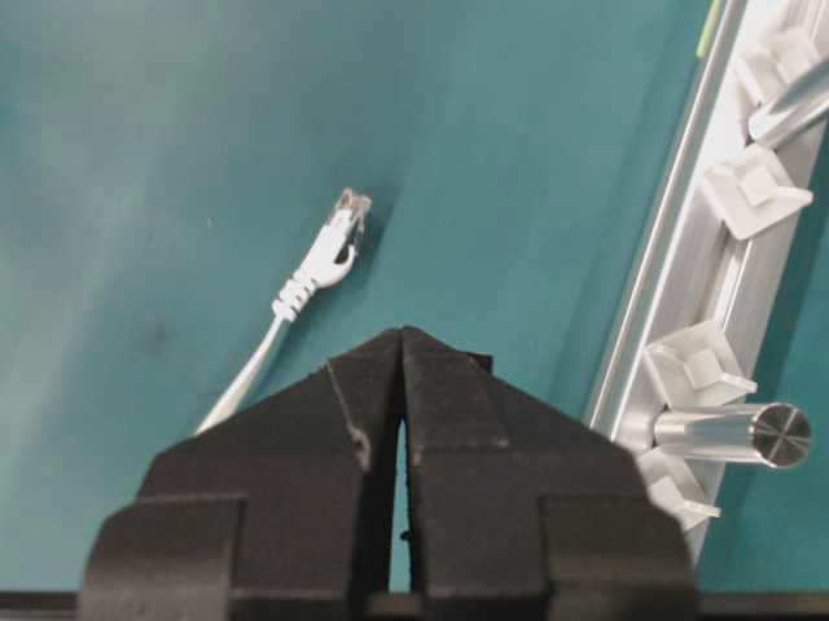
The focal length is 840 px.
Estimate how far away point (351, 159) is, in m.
0.240
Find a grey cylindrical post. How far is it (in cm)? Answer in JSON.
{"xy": [770, 434], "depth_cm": 15.0}
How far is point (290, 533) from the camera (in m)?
0.073
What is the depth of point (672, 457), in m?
0.199
